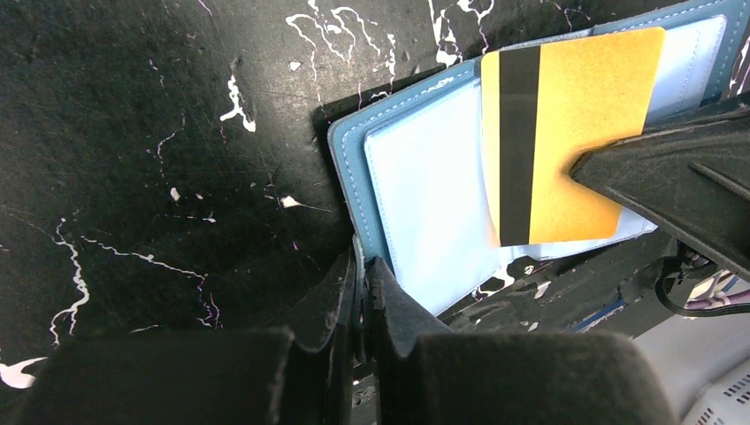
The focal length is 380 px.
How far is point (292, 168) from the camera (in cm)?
12.2
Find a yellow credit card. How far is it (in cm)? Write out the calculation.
Location: (566, 88)
Edges: (483, 144), (640, 132)
Apparent size = sqrt((640 - 483)^2 + (144 - 132)^2) = 157 px
Real size: about 5.5 cm
Distance from the camera = focal length * real size / apparent size = 380 * 5.5 / 157 = 13.3 cm
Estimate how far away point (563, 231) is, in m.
0.164
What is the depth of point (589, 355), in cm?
3.3
